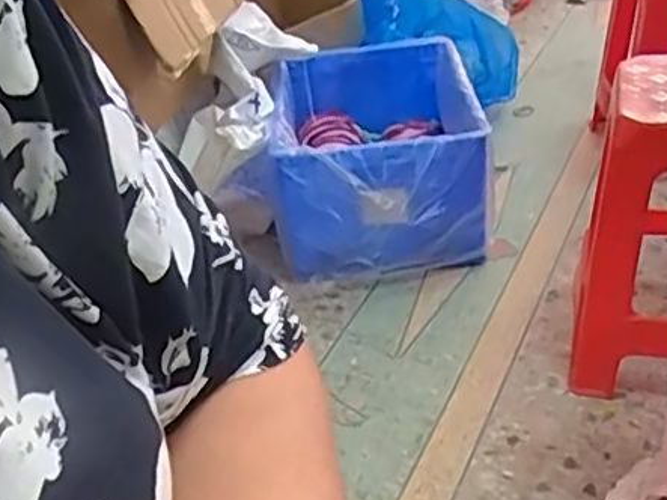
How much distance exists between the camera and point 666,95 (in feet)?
4.148

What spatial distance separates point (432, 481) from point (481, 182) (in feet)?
1.869

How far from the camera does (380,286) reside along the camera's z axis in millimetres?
1651

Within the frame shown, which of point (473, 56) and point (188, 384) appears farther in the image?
point (473, 56)

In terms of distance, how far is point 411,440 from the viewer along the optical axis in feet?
4.399

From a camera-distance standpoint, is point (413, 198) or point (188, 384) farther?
point (413, 198)

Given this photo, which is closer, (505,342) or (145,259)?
(145,259)

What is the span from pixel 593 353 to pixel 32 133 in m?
1.299

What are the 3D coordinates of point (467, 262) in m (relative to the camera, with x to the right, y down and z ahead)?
(0.271, 0.026, 1.691)

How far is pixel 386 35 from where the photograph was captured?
1982mm

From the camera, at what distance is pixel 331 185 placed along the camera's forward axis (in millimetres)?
1544

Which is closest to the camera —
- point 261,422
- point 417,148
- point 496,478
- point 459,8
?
point 261,422

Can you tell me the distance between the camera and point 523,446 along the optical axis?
1.269 metres

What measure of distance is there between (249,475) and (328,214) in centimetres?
127.7

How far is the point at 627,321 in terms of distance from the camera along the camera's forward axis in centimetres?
130.4

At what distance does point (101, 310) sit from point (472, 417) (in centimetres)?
114.5

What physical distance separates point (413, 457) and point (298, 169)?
572 mm

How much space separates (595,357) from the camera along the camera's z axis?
4.608 ft

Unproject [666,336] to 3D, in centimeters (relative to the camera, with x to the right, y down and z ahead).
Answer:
(50.5, 13.1, 125.4)

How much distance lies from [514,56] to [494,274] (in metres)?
0.799

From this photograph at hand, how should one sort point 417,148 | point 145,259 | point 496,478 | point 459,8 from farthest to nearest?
point 459,8 → point 417,148 → point 496,478 → point 145,259

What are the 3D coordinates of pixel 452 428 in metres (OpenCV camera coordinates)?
(0.188, 0.283, 1.320)

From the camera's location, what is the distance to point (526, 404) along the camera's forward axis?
52.85 inches
